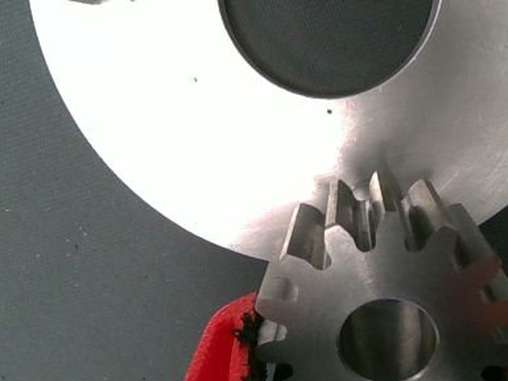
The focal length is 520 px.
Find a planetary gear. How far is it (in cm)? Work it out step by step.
Location: (397, 311)
Edge pixels: (274, 259), (503, 366)
Size in pixels = √((503 - 274)² + (366 - 259)²) = 253 px
Physical size ≈ 3.9 cm
Distance from the camera = focal length · physical size / size in pixels = 520 · 3.9 / 253 = 8.0 cm
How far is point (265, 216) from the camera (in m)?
0.127
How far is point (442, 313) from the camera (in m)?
0.077
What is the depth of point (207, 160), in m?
0.123
